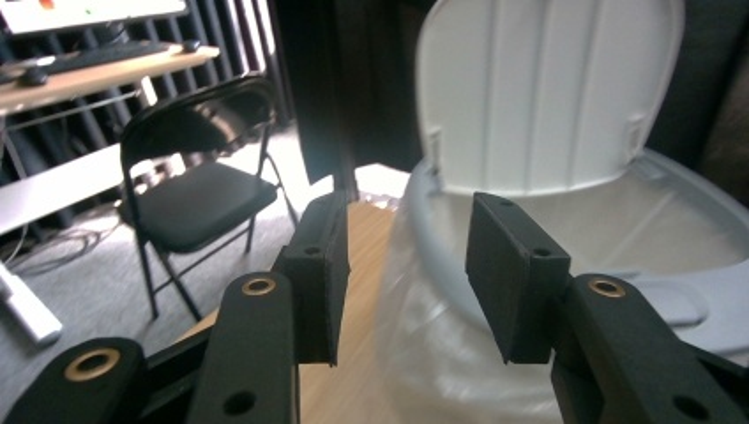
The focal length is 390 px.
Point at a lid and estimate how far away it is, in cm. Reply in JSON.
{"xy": [544, 73], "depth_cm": 25.8}
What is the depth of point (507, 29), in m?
0.245
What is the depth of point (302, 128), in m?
1.519
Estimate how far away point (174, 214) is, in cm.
102.4
